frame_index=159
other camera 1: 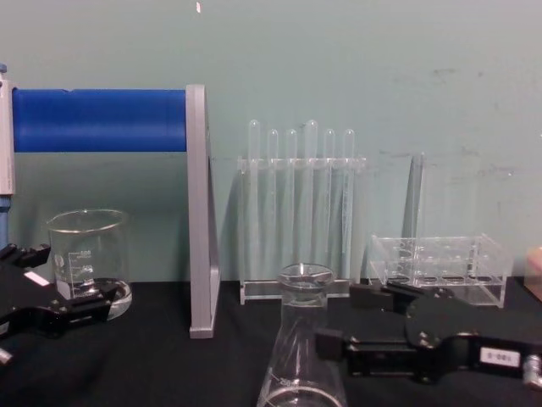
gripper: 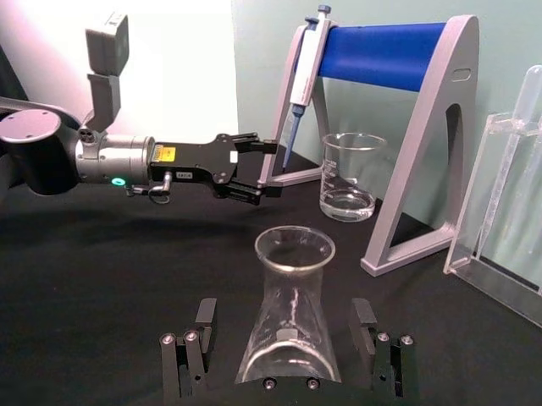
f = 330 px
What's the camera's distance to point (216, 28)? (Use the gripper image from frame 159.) 99.6 centimetres
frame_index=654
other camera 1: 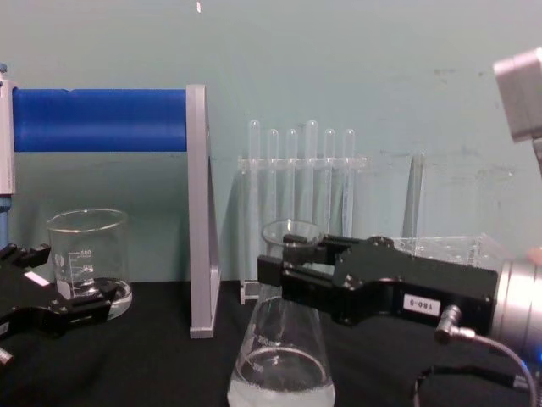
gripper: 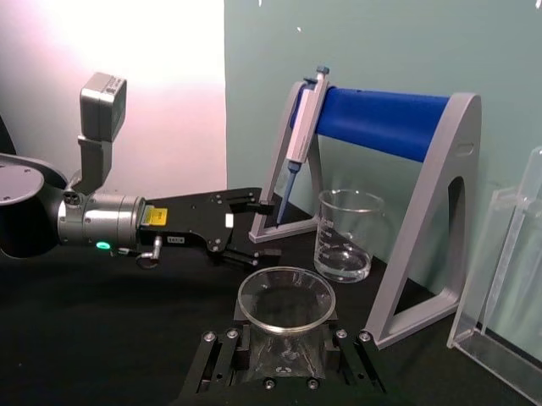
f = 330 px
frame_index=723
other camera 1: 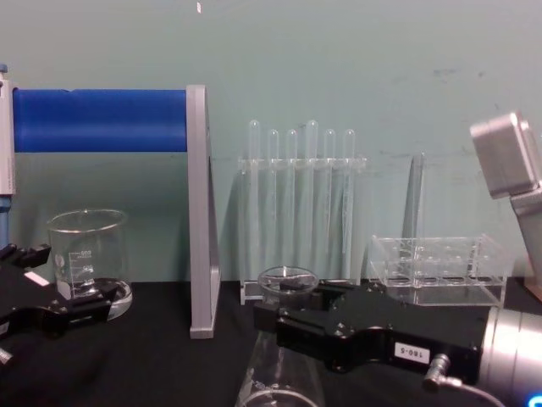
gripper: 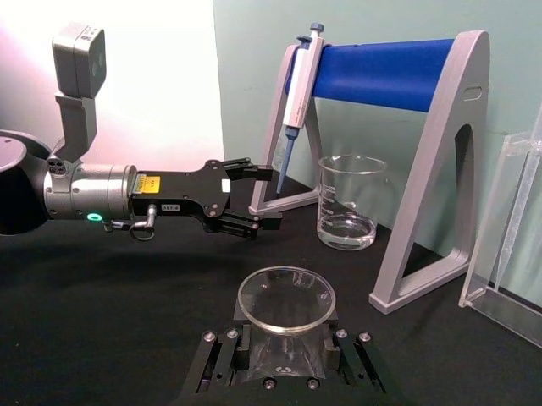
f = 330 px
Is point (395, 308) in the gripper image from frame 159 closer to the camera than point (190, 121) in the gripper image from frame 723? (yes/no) yes
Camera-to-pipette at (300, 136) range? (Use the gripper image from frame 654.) 48.2 centimetres
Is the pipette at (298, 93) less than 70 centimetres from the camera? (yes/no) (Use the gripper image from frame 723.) yes
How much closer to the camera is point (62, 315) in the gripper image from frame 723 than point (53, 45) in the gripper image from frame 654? 46.8 centimetres
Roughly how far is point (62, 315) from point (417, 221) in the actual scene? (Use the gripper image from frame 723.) 38.3 centimetres
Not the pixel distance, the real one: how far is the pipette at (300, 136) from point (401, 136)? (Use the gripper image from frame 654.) 15.3 centimetres
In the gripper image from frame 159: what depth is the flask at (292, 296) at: 18.3 centimetres
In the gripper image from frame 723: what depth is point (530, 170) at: 29.9 centimetres
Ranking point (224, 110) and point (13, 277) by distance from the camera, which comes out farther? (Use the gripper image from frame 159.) point (224, 110)
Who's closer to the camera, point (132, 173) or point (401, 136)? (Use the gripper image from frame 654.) point (401, 136)
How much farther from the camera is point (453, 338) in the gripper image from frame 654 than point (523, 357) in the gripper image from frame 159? 7.9 centimetres
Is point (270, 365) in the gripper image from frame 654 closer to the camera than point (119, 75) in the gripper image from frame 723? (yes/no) yes
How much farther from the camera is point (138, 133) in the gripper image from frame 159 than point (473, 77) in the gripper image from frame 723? 73.7 centimetres
